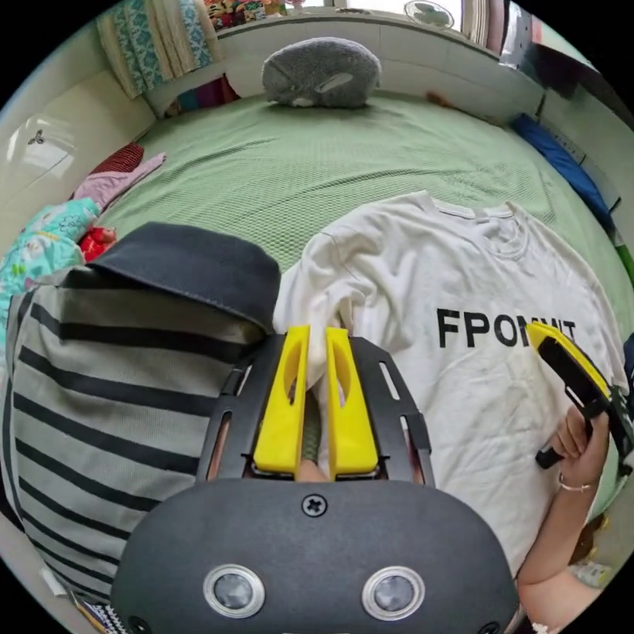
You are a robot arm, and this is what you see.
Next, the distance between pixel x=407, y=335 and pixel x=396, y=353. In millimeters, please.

My estimate is 26mm.

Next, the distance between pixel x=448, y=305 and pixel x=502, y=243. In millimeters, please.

My estimate is 175mm.

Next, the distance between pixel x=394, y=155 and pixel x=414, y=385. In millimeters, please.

My estimate is 477mm.

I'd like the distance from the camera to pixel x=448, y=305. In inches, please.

Pixel x=448, y=305 sits about 9.2in away.

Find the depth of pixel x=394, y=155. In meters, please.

Roughly 0.396m.

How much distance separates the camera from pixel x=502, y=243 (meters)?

About 0.264m.

